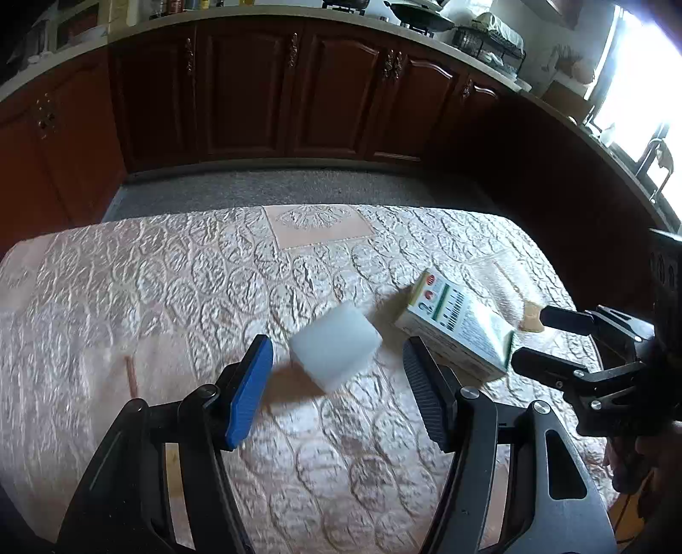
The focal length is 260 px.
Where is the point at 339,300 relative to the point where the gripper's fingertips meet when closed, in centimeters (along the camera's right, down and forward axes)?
(0.1, -2.0, 8.0)

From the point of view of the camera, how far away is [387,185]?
1288mm

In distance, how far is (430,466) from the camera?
0.476 feet

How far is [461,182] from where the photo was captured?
4.935ft

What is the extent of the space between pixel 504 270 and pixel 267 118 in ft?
3.440

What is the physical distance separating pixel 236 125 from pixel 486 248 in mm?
1051

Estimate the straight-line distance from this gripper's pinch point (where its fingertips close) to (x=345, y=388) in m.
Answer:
0.056

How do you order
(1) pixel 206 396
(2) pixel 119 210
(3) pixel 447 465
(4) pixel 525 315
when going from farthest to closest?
1. (2) pixel 119 210
2. (4) pixel 525 315
3. (3) pixel 447 465
4. (1) pixel 206 396

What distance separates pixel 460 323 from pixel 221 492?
19.2cm

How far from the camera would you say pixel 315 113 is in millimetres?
958

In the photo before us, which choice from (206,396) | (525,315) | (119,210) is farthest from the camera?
(119,210)

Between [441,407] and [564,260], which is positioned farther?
[564,260]

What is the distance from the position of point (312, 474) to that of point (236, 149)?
47.00 inches

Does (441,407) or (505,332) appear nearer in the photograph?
(441,407)

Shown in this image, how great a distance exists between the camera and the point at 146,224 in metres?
0.207

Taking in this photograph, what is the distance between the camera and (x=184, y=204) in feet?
2.951

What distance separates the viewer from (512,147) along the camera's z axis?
112.3cm

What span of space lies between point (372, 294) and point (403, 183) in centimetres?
129.0

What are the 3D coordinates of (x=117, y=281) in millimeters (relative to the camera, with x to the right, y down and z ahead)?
(-188, 0, 167)

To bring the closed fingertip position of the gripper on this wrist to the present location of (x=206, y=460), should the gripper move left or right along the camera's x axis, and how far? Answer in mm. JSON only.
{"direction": "left", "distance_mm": 31}

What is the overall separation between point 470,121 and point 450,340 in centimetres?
146.3

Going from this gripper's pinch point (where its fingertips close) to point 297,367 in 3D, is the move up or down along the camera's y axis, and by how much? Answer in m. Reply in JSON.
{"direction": "down", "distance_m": 0.024}

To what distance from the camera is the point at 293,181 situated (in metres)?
1.128

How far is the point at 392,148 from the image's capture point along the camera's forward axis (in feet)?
3.973

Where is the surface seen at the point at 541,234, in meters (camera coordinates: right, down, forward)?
(1.089, -0.255, 1.088)

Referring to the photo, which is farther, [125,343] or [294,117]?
[294,117]

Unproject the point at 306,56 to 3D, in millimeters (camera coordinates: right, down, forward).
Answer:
(-120, -856, 723)
